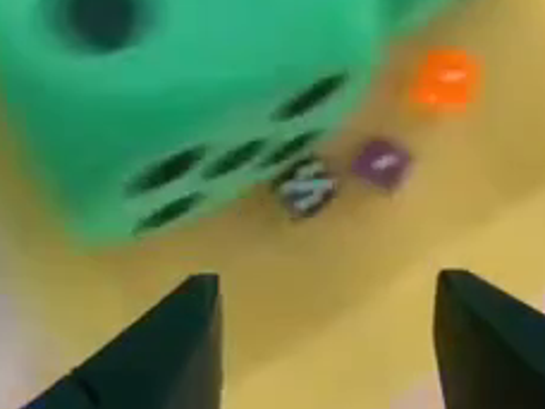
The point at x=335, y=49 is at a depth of 14.3 centimeters.
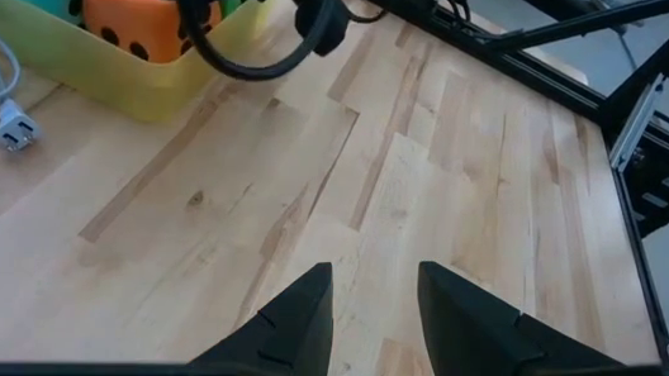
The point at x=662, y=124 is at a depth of 68.8 centimeters.
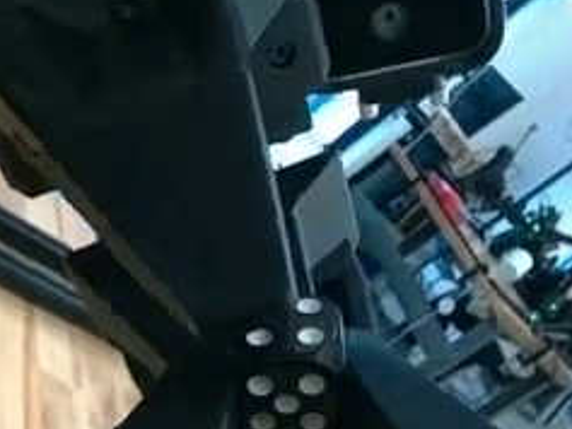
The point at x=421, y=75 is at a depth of 18.6 centimeters.
